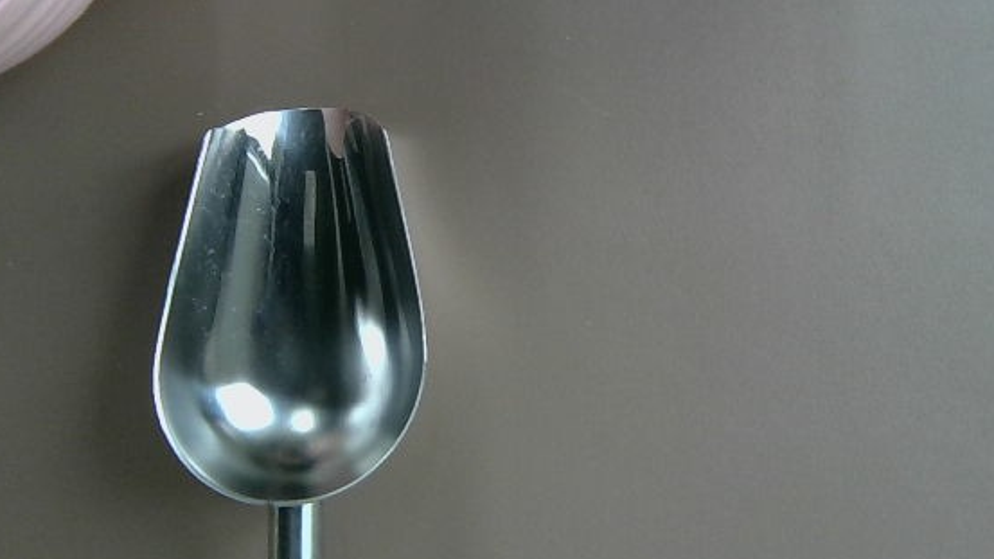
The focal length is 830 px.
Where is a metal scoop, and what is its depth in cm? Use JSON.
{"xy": [290, 351], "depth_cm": 31.5}
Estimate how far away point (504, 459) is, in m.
0.336
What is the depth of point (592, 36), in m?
0.335
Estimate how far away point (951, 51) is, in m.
0.331
